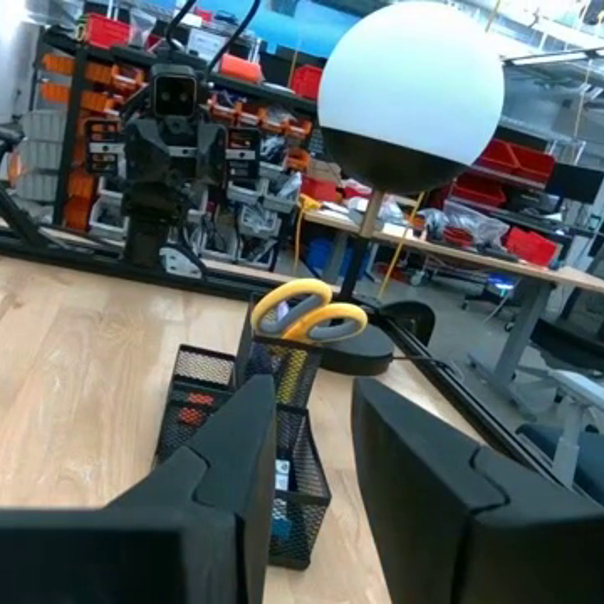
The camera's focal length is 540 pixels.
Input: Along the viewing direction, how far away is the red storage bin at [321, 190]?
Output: 2.748 m
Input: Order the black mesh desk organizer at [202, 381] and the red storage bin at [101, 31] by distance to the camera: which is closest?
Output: The black mesh desk organizer
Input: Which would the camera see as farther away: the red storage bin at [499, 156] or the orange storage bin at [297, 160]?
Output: The red storage bin
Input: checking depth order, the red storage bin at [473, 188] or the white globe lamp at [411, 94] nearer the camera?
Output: The white globe lamp
